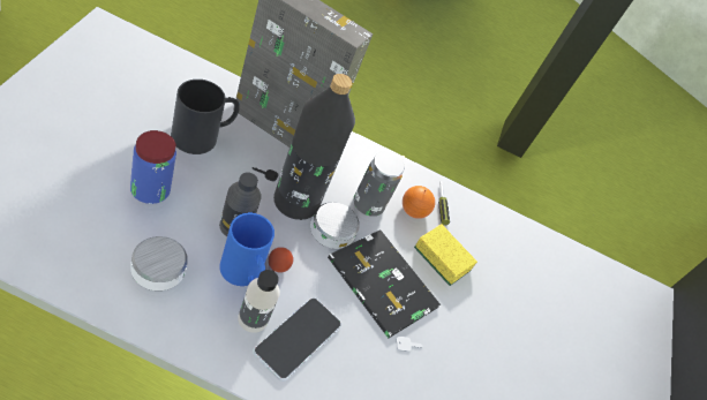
Question: please estimate depth for the can at (158, 263)
(A) 0.33 m (B) 1.12 m (C) 0.61 m (D) 0.18 m
Answer: B

Question: Depth estimate for the mug at (196, 125), please.
(A) 0.50 m (B) 1.25 m (C) 1.99 m (D) 0.79 m
Answer: B

Question: Between the box at (294, 57) and the can at (158, 263), what's the distance?
(A) 0.42 m (B) 0.73 m
Answer: A

Question: How far into the scene is the spot at (231, 229), counting from the camera?
(A) 0.59 m (B) 1.10 m (C) 0.31 m
Answer: B

Question: At what distance from the camera does the box at (294, 57) appear?
(A) 1.24 m (B) 0.81 m (C) 0.54 m (D) 0.35 m
Answer: A

Question: In this picture, how far from the camera is the spot at (198, 149)?
(A) 1.30 m (B) 2.73 m (C) 5.74 m (D) 0.62 m
Answer: A

Question: Give me the range from the camera to the spot at (300, 84).
(A) 2.28 m (B) 1.27 m
Answer: B

